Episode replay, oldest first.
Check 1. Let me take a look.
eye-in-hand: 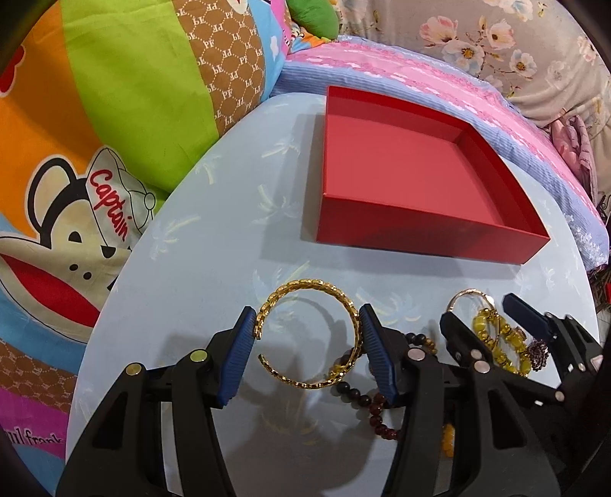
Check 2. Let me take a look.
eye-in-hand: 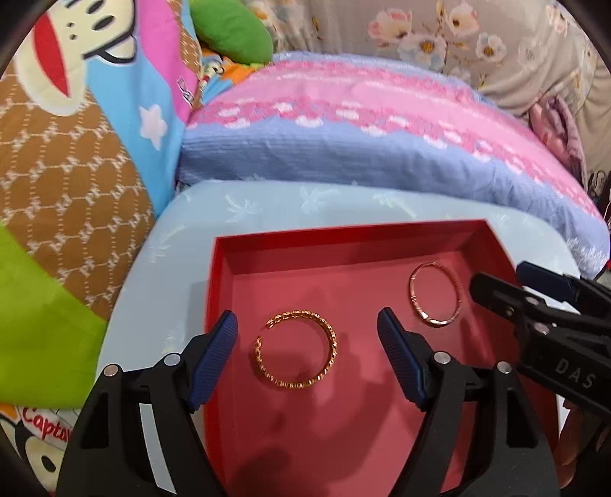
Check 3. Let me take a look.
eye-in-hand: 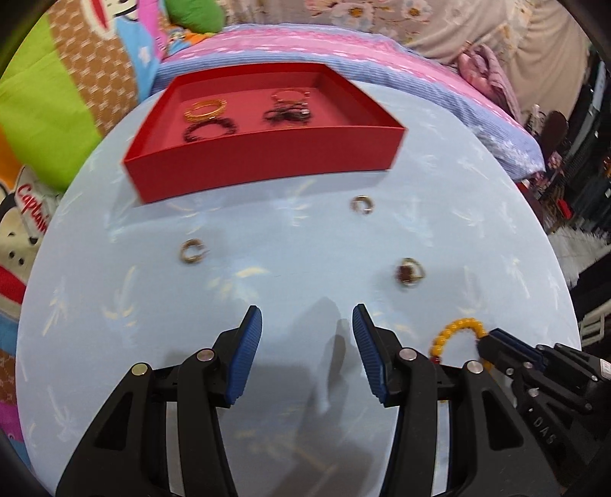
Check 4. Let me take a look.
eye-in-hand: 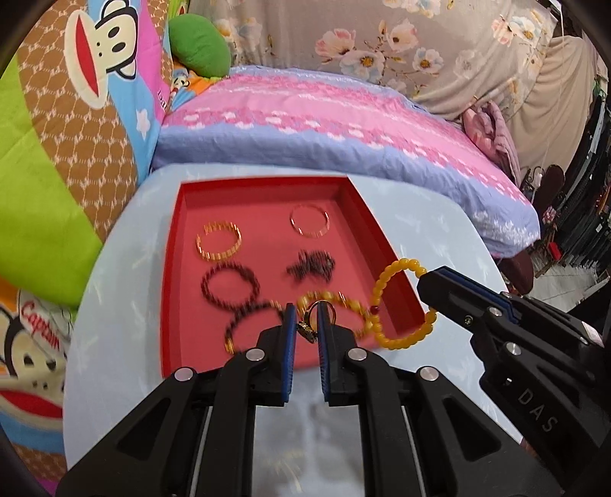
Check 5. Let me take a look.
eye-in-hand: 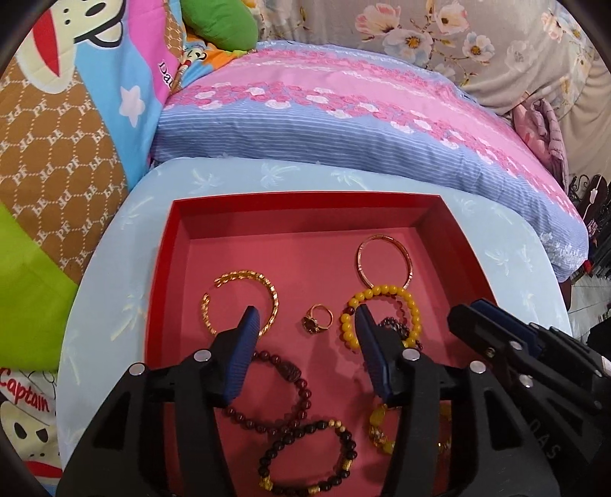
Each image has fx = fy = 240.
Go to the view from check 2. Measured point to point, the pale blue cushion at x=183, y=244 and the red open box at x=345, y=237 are 15.9 cm apart.
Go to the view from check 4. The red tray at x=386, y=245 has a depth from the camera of 26.3 cm.
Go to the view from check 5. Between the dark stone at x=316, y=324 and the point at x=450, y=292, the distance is 13.0 cm.
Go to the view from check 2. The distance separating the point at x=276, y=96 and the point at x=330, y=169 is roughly 20.6 cm.
